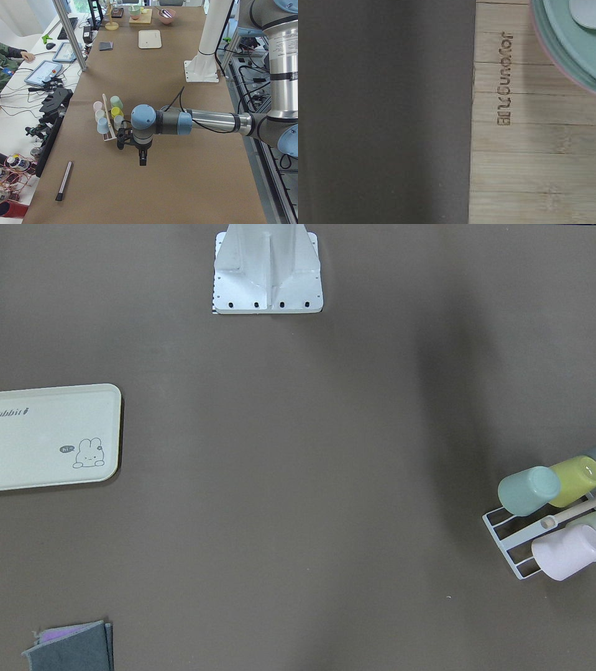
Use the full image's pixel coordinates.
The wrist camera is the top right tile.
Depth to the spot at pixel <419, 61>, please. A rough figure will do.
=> 33 centimetres.
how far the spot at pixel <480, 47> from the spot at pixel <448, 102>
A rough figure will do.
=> 5 centimetres.
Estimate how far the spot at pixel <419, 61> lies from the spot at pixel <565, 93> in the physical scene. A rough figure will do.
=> 11 centimetres.
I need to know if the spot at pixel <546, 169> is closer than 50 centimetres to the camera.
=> Yep.
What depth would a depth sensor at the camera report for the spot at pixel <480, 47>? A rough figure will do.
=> 31 centimetres.
